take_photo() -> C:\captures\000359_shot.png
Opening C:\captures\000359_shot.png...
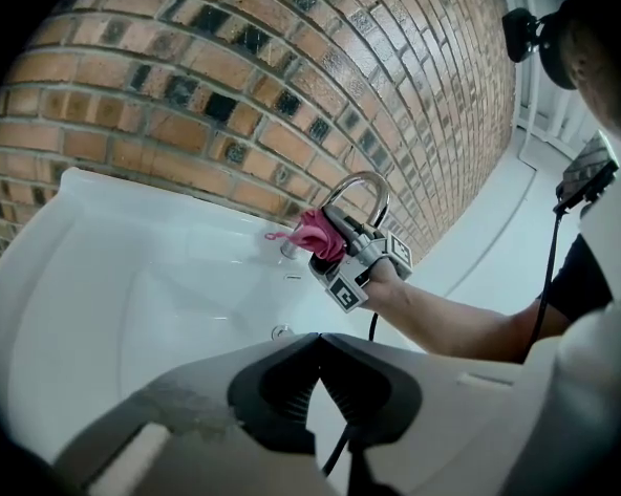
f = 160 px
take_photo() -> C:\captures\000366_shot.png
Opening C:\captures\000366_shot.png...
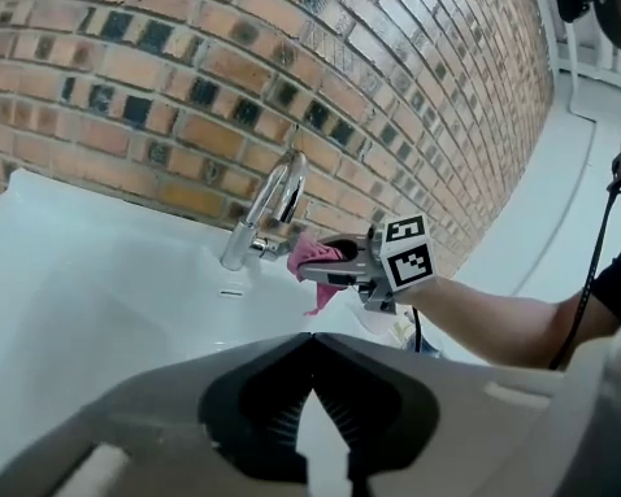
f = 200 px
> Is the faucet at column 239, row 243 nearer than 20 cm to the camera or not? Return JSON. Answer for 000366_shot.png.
{"answer": false}
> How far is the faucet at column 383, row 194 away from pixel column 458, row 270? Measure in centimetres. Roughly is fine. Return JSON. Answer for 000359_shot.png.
{"answer_cm": 135}
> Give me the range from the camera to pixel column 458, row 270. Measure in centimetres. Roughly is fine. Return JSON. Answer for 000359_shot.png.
{"answer_cm": 99}
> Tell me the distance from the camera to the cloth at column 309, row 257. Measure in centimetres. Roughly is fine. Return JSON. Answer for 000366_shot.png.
{"answer_cm": 30}
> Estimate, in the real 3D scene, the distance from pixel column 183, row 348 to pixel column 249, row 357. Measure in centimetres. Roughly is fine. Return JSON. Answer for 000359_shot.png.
{"answer_cm": 26}
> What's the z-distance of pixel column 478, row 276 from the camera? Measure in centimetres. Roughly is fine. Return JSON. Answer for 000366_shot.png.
{"answer_cm": 99}
